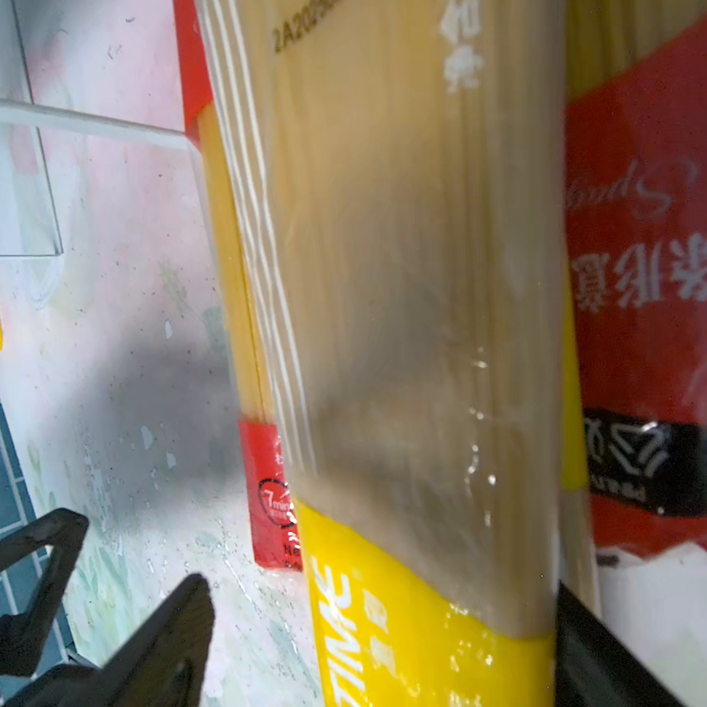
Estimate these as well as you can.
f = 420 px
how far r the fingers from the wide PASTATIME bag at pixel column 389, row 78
0.099 m

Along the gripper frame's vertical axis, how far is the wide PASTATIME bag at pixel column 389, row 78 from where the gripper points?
up: 0.095 m

